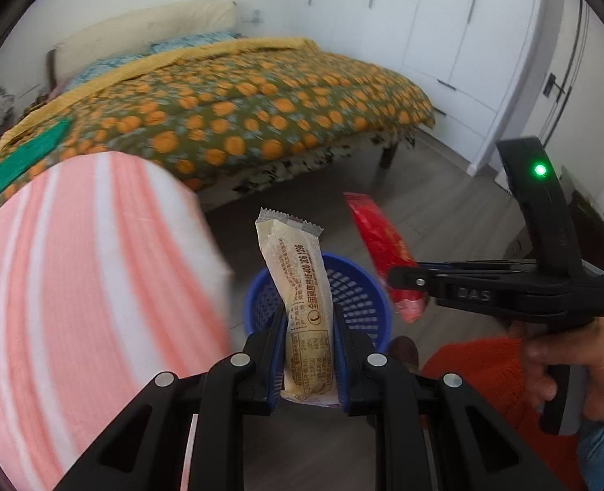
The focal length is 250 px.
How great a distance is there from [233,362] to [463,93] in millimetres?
1852

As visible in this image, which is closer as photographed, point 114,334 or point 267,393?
point 267,393

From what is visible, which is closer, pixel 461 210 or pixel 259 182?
pixel 259 182

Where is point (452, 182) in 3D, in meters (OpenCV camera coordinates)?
(0.895, -0.384, 1.263)

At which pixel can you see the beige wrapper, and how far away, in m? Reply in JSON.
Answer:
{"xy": [300, 291], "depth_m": 0.115}

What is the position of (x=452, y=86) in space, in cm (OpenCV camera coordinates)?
(99.2, -107.8, 119.5)

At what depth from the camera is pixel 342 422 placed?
49.5cm

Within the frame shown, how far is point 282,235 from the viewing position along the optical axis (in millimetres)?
129

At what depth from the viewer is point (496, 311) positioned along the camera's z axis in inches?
3.78

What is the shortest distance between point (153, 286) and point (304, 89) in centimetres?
64.6

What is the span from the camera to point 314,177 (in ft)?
3.531

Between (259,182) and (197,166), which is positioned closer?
(197,166)

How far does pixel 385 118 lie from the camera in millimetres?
737

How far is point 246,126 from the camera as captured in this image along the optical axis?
0.506 metres

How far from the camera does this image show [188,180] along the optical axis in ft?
1.537

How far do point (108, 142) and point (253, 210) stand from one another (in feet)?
1.941

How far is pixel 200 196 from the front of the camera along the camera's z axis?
1.999 feet

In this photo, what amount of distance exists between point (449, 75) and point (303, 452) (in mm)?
2039
